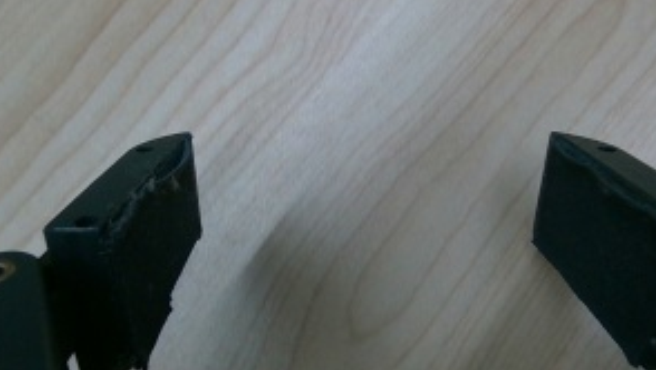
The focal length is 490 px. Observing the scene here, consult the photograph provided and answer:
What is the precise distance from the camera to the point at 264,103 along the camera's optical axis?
0.127 meters

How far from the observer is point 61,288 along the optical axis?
0.067m

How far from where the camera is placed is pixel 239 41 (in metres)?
0.135

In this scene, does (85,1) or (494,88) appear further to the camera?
(85,1)

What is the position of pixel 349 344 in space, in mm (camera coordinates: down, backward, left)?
(34, -105, -5)

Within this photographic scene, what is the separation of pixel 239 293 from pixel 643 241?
81 mm

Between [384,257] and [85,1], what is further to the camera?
[85,1]

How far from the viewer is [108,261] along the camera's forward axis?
0.216ft

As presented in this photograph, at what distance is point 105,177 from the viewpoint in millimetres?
78

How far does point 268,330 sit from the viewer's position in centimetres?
10.9

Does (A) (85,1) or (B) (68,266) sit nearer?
(B) (68,266)

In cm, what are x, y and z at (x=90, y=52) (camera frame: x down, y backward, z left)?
(-4.0, -14.4, 7.1)

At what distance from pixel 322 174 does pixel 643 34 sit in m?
0.084

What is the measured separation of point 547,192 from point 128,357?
76 mm

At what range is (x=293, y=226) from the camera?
0.115 metres

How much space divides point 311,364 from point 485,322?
0.125ft

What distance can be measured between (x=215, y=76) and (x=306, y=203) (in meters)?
0.046

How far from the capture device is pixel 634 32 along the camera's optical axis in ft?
0.372

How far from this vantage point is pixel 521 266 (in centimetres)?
10.3

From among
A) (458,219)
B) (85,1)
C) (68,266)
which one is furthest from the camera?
(85,1)

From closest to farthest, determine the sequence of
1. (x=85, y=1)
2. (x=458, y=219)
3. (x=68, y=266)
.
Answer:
(x=68, y=266), (x=458, y=219), (x=85, y=1)

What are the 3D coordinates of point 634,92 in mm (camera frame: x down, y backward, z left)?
(-21, -109, -70)

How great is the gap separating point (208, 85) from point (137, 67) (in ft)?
0.079
